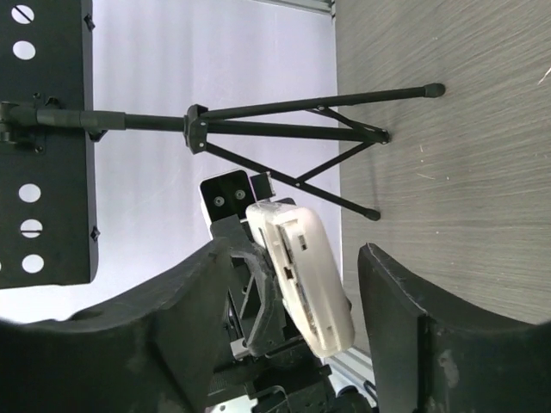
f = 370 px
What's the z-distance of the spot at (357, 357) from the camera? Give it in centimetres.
Its depth is about 67.2 centimetres.
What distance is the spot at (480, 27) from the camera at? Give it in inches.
16.1 inches, roughly.
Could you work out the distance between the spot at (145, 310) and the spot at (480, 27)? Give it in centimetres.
Best guess: 47.9 centimetres.
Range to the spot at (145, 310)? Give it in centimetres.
7.9 centimetres from the camera.
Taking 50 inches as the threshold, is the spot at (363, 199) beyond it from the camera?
no
